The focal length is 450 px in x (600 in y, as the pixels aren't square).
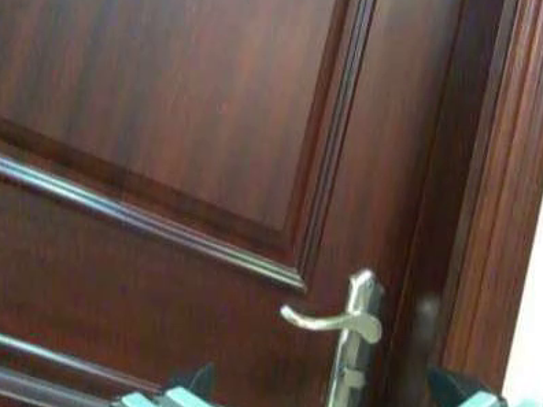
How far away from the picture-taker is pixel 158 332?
1.674 ft

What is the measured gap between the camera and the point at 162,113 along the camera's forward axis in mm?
522

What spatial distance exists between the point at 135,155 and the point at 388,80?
0.313m

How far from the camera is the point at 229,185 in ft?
1.739

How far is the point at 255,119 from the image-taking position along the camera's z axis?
536mm

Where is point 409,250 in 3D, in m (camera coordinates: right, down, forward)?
(0.172, 0.043, 0.547)

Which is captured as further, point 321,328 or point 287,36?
point 287,36

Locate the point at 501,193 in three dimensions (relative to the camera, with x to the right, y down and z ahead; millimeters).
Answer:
(240, -8, 451)

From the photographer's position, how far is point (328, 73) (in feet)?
1.803

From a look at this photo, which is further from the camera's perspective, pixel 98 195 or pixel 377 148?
pixel 377 148

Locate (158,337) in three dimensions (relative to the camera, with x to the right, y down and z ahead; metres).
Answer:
(-0.128, 0.114, 0.510)

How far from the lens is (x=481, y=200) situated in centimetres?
45.3

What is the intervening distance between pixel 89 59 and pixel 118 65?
0.031 meters

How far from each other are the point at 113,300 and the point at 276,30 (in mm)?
301

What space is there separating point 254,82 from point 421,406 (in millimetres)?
332

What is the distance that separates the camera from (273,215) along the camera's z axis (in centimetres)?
53.6

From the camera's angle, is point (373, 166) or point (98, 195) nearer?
point (98, 195)

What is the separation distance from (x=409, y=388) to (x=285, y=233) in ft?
0.636

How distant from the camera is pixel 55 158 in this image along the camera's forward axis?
50.6 cm

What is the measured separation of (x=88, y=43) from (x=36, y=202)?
5.63 inches

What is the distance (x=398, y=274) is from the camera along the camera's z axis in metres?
0.547
